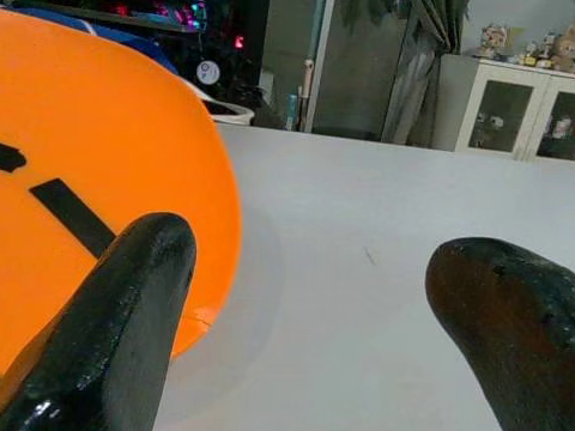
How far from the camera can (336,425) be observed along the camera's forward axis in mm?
214

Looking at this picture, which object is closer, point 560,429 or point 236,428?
point 560,429

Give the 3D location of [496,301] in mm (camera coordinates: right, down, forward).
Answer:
(35, 14, 81)

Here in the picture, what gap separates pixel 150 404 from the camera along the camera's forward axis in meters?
0.081

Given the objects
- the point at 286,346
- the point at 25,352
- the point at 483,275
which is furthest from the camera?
the point at 286,346

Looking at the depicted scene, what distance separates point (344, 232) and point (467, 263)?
32.9cm

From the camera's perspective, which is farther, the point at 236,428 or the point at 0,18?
the point at 0,18

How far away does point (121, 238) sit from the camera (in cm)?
8.7

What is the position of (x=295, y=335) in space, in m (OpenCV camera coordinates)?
(0.004, 0.067, 0.271)

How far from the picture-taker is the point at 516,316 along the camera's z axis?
0.075 m

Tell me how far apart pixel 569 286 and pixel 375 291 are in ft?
0.863

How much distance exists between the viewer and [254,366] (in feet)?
0.793

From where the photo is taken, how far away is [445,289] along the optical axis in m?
0.101

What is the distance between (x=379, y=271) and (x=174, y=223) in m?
0.285

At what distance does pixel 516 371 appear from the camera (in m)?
0.076

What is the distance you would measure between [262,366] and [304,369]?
0.070 feet

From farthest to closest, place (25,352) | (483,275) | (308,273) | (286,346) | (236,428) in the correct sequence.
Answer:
(308,273) → (286,346) → (236,428) → (483,275) → (25,352)

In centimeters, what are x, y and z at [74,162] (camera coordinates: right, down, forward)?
(-10.8, -2.7, 24.6)

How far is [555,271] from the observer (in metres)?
0.077

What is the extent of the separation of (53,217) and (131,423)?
0.172m

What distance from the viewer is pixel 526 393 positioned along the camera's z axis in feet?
0.244

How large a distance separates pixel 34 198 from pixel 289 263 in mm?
181

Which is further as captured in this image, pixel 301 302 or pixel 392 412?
pixel 301 302
